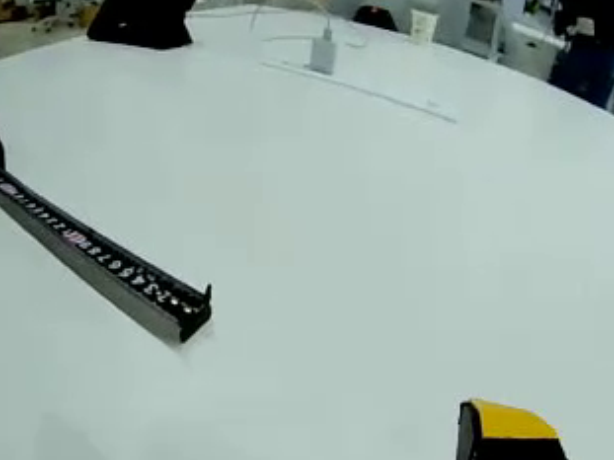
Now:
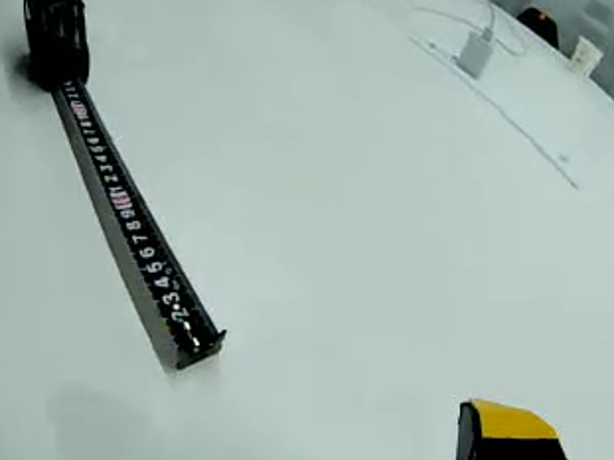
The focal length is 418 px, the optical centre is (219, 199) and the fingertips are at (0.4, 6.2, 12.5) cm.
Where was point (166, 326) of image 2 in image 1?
[158, 308]
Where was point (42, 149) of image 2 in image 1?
out of view
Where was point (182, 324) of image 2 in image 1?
[170, 302]
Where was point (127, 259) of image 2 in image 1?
[98, 275]
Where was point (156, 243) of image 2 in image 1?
[121, 256]
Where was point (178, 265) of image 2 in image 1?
[147, 263]
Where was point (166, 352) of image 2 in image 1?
[164, 328]
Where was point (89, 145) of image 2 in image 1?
[28, 209]
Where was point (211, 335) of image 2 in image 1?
[198, 300]
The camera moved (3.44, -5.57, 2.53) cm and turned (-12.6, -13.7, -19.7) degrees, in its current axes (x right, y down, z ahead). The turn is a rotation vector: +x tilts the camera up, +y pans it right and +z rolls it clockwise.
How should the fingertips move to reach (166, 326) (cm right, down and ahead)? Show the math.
Match in image 1: (158, 308)
Lens distortion: small
Without the rotation = (158, 308) rotated by (12.6, 13.7, 19.7) degrees = (241, 205)
Shift in y = 205 − 326 = -121 px
Pixels from centre = 205 − 199 = 6 px
Depth = (focal length × move down − pixels from centre × move ahead) / shift = (418 × (-5.57) − 6 × 2.53) / (-121) = (-2328.26 − 15.18) / (-121) = -2343.44 / (-121) = 19.4 cm
Right of the camera ≈ -2.5 cm
Down from the camera ≈ 6.1 cm
From the fingertips = (right, down, depth) − fingertips = (-2.5, 6.1, 19.4) − (0.4, 6.2, 12.5) = (-2.9, -0.1, 6.9) cm
Between the fingers? no
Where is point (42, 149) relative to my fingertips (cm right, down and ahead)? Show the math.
Match in image 1: out of view, so can't triangulate
Depth by eye ≈ 27.5 cm
Right of the camera ≈ -12.5 cm
Down from the camera ≈ -3.5 cm
From the fingertips = (right, down, depth) − fingertips = (-12.5, -3.5, 27.5) − (0.4, 6.2, 12.5) = (-12.9, -9.7, 15.0) cm
Between the fingers? no
